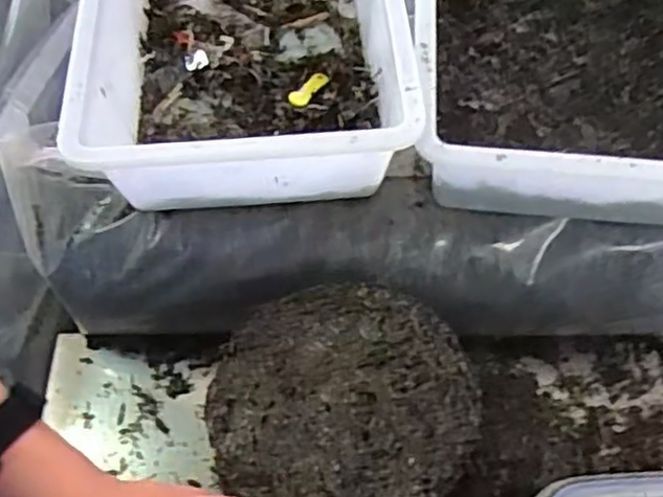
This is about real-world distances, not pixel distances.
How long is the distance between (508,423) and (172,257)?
0.346m

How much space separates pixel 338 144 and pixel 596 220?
25.9 centimetres

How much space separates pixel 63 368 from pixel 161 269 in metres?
0.174

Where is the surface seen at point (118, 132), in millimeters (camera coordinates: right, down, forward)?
(-181, -99, 607)

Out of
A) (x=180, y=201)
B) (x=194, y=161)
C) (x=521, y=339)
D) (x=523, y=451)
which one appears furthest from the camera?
(x=521, y=339)

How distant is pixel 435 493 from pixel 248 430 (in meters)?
0.143

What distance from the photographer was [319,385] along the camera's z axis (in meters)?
0.568

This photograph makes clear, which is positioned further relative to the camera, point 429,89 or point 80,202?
point 80,202

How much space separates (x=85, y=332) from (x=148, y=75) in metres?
0.269

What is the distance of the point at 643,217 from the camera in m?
0.634

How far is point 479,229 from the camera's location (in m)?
0.657

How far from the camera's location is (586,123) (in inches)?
25.60

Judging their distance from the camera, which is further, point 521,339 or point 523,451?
point 521,339

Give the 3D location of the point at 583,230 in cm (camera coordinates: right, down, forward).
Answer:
(22.7, -1.7, 65.8)

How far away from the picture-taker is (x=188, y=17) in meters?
0.729

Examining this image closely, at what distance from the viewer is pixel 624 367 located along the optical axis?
0.750 meters

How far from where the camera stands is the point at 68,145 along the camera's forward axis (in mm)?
533

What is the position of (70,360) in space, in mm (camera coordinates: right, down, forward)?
(-265, 113, 734)

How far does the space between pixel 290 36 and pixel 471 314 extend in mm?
335

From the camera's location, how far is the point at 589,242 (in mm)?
667

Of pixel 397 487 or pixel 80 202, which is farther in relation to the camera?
pixel 80 202

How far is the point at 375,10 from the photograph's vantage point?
2.210 feet

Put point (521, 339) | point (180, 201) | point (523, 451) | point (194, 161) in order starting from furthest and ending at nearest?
1. point (521, 339)
2. point (523, 451)
3. point (180, 201)
4. point (194, 161)
